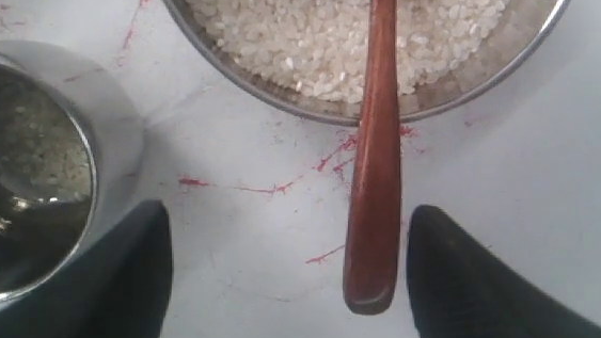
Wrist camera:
Operator: If the photo is flipped horizontally, on which side of the steel cup seen at (27, 169) would the wooden spoon seen at (376, 159) appear: left or right?
1. right 2. left
Robot: 2.
Operator: Would shifting the steel cup seen at (27, 169) to the left, in the camera's view, reduce its clearance from the wooden spoon seen at (376, 159)?
1. no 2. yes
Robot: 1.
Operator: Would the steel cup seen at (27, 169) take up more of the picture if it were relocated to the wooden spoon seen at (376, 159)'s position?
1. yes 2. no
Robot: 1.
